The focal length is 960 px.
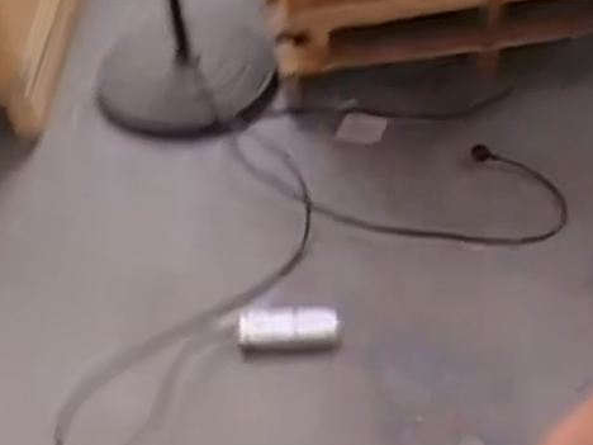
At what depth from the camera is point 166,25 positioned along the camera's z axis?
93.76 inches

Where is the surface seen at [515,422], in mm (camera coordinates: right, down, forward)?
(412, 377, 1778)

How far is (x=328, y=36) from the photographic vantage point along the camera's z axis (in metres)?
2.387

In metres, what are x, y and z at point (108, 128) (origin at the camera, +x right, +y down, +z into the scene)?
(-0.475, -0.237, 2.449)

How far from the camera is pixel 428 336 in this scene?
188.8 cm

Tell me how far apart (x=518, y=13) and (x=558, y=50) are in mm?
149

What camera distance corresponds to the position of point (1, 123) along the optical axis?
2350 mm

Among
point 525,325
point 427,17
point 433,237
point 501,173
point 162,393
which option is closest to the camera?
point 162,393

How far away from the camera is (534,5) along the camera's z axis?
2609 millimetres

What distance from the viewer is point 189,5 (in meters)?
2.622

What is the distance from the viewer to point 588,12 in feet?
8.498

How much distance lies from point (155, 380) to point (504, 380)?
0.658m

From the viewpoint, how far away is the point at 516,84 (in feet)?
7.962

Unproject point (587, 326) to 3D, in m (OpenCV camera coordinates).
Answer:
(0.595, 0.213, 1.926)

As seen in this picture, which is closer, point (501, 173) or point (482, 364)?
point (482, 364)

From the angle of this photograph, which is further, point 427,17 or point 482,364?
point 427,17

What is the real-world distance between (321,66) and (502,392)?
3.379 ft

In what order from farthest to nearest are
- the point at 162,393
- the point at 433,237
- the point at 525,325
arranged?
the point at 433,237, the point at 525,325, the point at 162,393

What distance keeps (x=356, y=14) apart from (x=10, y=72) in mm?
847

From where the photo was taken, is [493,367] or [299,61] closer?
[493,367]

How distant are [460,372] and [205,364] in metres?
0.488

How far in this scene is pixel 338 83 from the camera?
2442mm

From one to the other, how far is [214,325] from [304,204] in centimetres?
54.0
